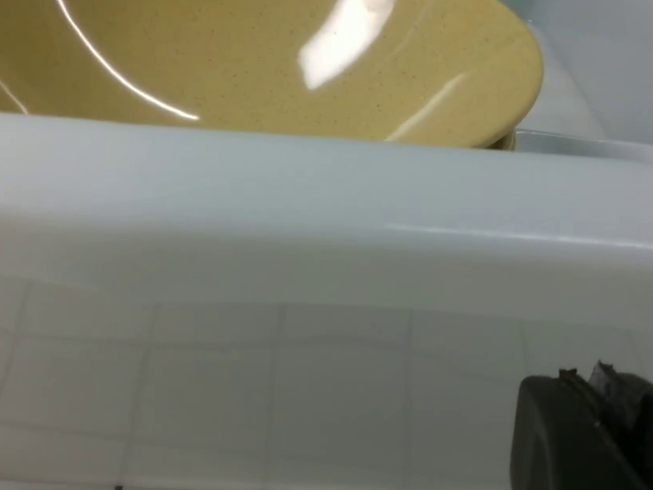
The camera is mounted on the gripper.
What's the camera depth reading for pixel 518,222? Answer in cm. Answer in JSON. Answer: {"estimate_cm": 11.6}
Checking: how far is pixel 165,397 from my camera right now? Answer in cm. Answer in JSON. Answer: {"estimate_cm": 18.1}
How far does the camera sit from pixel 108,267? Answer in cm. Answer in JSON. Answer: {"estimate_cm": 11.5}
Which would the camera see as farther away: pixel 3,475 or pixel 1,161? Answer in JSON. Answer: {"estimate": "pixel 3,475"}
